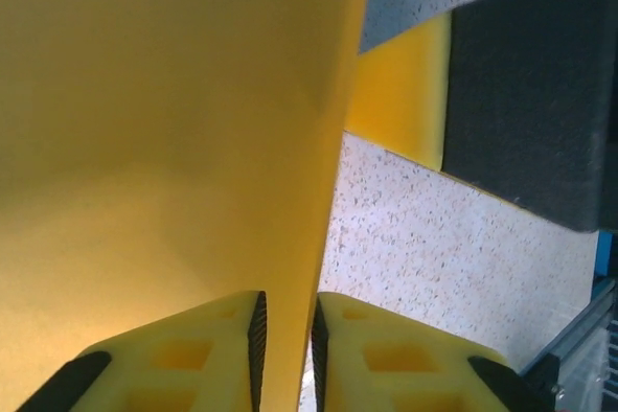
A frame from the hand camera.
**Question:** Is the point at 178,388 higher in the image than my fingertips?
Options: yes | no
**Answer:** no

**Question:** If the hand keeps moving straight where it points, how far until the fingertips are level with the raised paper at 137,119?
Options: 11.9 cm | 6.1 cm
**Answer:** 6.1 cm

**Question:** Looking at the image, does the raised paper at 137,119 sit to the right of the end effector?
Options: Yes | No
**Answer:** No

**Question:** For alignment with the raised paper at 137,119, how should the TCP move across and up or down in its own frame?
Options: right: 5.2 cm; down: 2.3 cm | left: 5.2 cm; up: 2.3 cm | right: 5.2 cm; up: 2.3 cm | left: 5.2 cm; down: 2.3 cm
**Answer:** left: 5.2 cm; up: 2.3 cm

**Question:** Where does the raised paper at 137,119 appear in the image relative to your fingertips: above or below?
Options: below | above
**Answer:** above

